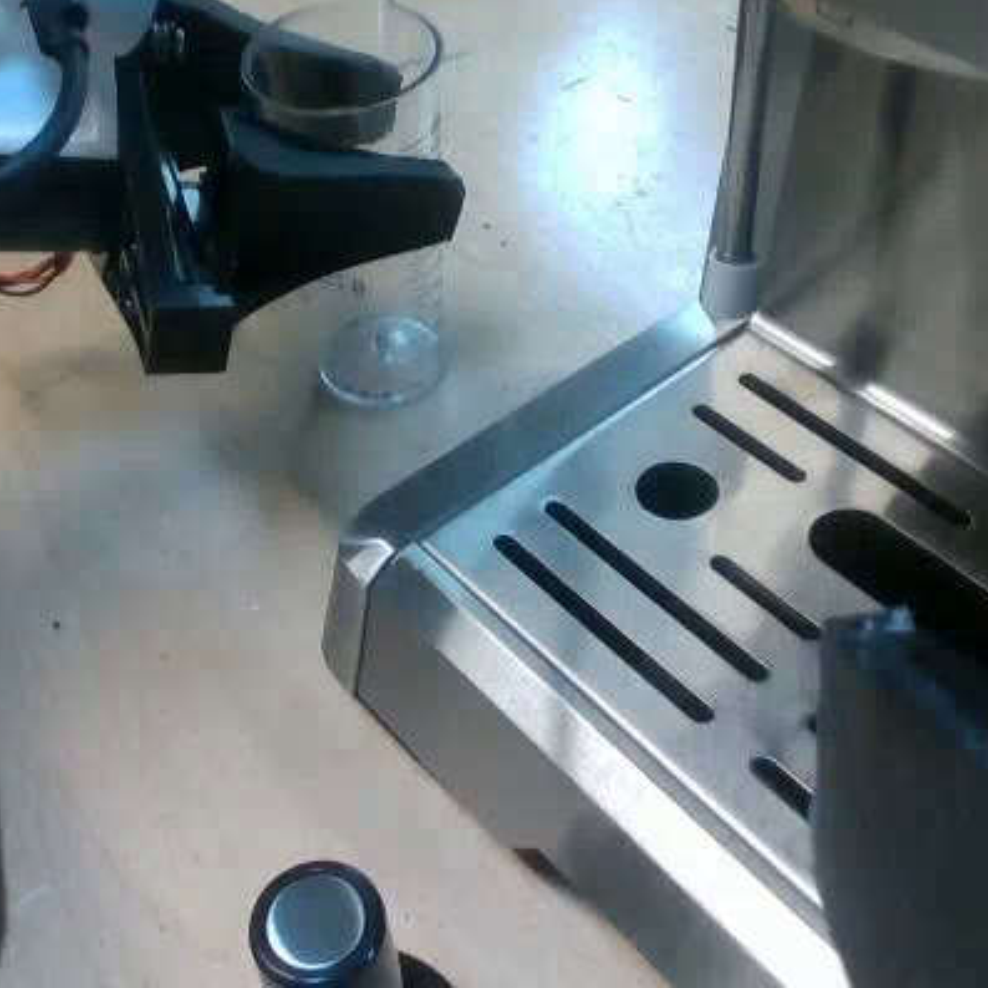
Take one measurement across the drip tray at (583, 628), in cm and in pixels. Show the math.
True size: about 13.2 cm
Opposite edges: (565, 877), (925, 439)
Apparent size = sqrt((925 - 565)^2 + (877 - 439)^2) = 567 px
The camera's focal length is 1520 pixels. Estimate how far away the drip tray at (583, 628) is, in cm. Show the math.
Depth = focal length * true size / apparent size = 1520 * 13.2 / 567 = 35.4 cm
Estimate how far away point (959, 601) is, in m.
0.326
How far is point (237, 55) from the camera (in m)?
0.412
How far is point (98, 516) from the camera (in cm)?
44.9
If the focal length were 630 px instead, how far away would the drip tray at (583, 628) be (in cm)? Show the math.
Depth = focal length * true size / apparent size = 630 * 13.2 / 567 = 14.7 cm
